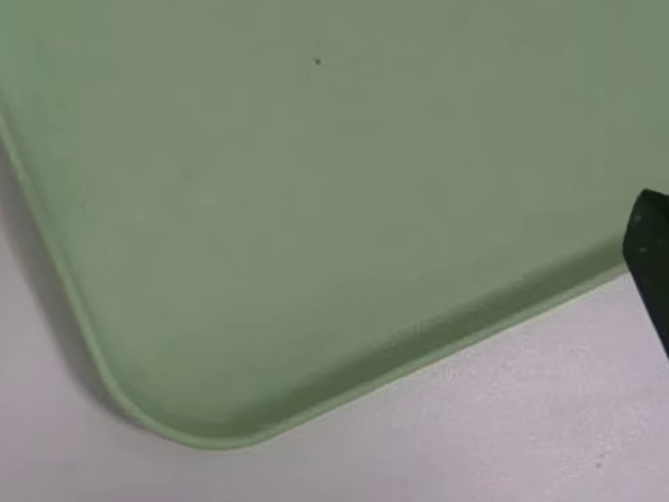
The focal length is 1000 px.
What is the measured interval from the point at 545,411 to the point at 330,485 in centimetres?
6.6

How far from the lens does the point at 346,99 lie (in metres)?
0.28

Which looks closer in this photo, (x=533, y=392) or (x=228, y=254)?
(x=228, y=254)

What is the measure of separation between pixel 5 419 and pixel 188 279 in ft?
0.20

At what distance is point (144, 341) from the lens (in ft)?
0.86

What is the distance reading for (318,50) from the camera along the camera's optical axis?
278 mm

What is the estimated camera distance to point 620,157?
0.991 ft

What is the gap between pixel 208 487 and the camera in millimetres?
267

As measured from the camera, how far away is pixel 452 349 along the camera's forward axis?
0.917 ft

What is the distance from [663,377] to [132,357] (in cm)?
15.4

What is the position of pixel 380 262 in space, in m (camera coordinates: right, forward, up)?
(0.011, 0.281, -0.003)

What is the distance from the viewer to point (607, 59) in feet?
0.99

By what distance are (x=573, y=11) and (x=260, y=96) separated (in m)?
0.10

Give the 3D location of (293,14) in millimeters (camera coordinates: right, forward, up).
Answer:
(-12, 276, 65)

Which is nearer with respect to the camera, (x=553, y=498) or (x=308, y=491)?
(x=308, y=491)

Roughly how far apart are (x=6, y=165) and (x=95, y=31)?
43mm

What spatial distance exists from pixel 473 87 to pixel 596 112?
0.04 m

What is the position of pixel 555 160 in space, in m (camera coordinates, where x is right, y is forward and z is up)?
(0.061, 0.296, 0.026)

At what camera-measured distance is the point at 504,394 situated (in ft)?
0.96

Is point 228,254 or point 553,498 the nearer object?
point 228,254

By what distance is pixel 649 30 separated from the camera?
30.6 centimetres
